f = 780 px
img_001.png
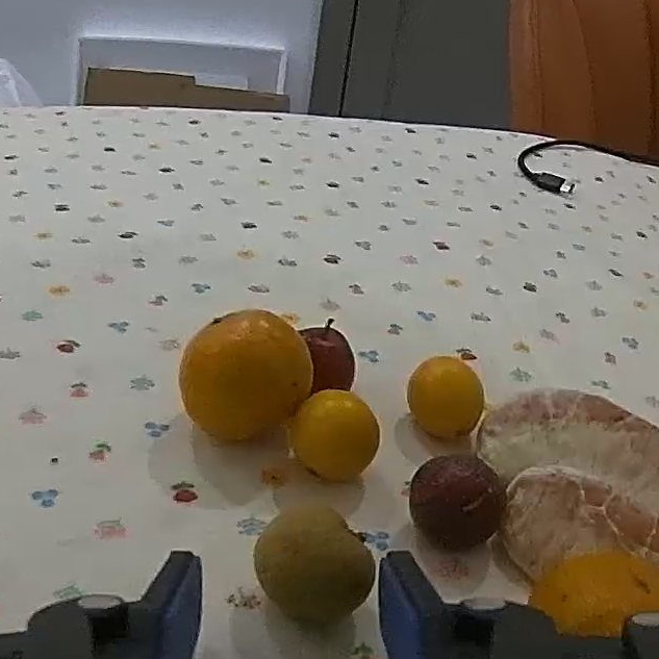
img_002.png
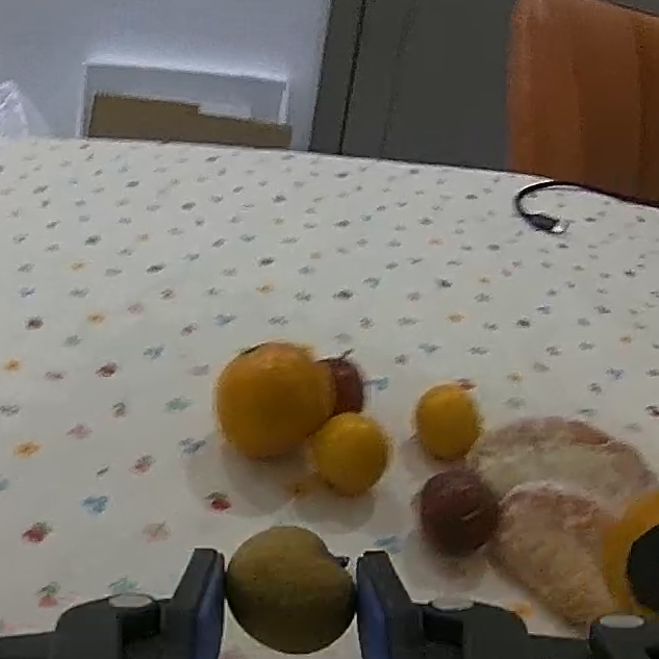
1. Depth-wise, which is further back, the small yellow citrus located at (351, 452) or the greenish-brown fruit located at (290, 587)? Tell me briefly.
the small yellow citrus
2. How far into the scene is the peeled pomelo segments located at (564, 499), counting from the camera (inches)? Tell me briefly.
Approximately 9.0 inches.
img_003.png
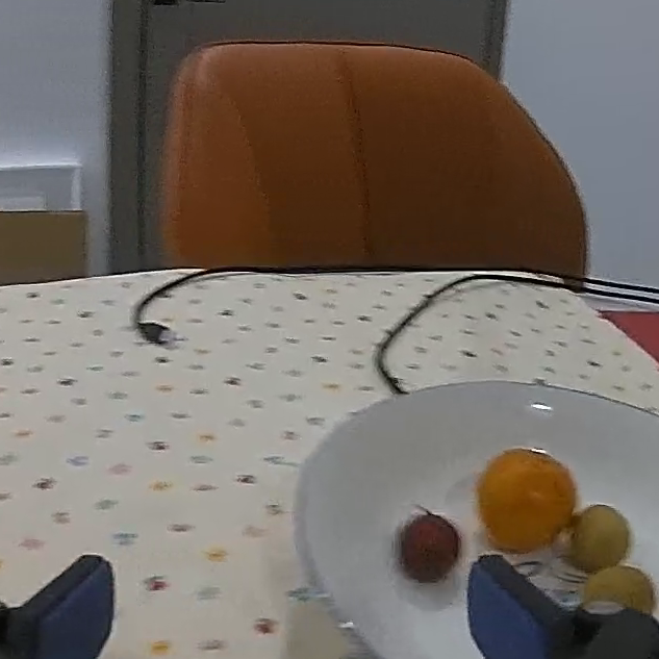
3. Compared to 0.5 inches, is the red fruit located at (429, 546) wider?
yes
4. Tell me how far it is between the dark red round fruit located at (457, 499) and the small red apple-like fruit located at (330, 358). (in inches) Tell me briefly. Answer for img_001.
About 2.7 inches apart.
